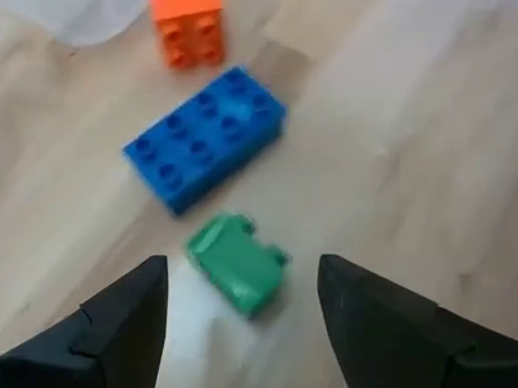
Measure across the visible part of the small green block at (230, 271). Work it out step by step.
Real span: about 2.2 cm
Opposite edges: (214, 287), (260, 242)
Apparent span = sqrt((260 - 214)^2 + (287 - 242)^2) = 64 px
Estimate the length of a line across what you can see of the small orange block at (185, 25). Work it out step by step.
Real span: about 3.1 cm
Opposite edges: (156, 31), (223, 19)
Apparent span = sqrt((223 - 156)^2 + (31 - 19)^2) = 68 px
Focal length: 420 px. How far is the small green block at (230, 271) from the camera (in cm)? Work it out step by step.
Depth = focal length * real span / apparent span = 420 * 2.2 / 64 = 14.4 cm
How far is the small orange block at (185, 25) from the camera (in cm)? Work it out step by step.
Depth = focal length * real span / apparent span = 420 * 3.1 / 68 = 19.1 cm
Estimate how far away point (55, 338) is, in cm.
6.3
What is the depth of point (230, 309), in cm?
16.6
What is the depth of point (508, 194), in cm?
17.1
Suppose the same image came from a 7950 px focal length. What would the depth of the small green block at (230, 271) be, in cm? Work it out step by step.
Depth = focal length * real span / apparent span = 7950 * 2.2 / 64 = 273.3 cm
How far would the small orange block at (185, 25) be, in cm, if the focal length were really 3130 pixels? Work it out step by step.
Depth = focal length * real span / apparent span = 3130 * 3.1 / 68 = 142.7 cm
